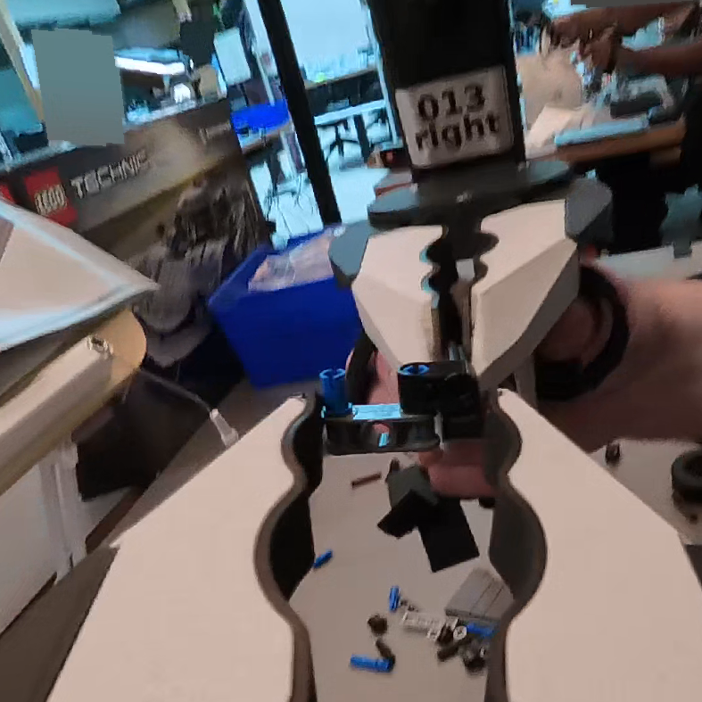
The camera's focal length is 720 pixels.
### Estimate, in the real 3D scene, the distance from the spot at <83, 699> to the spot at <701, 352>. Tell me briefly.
Around 31 centimetres.

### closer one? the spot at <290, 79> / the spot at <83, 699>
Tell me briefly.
The spot at <83, 699>.

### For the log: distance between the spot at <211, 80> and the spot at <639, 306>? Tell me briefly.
Around 361 centimetres.

